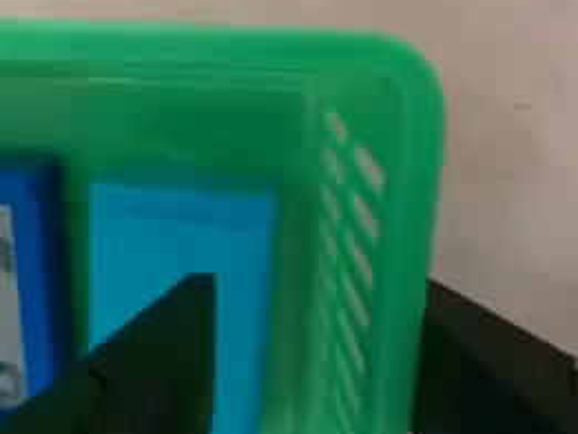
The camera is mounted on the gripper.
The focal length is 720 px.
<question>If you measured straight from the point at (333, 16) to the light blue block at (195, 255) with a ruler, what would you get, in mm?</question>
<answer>I'd say 53 mm.</answer>
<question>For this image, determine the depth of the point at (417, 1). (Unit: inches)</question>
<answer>It's roughly 5.4 in from the lens.</answer>
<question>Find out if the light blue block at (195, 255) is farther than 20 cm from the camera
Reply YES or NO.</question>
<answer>NO</answer>
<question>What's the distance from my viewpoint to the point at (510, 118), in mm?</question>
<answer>Looks like 145 mm.</answer>
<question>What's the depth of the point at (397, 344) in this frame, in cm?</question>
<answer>That's 9.0 cm.</answer>
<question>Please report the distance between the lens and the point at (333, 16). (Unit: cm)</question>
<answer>Its depth is about 13.8 cm.</answer>
